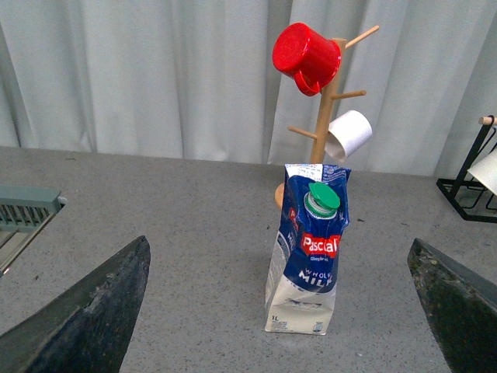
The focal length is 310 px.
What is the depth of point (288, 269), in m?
0.302
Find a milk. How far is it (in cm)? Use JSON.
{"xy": [308, 256], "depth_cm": 27.8}
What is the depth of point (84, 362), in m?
0.067
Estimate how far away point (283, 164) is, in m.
0.716
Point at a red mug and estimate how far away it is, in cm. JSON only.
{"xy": [305, 48], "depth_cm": 38.9}
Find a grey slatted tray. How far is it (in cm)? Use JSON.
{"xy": [27, 206], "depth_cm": 56.5}
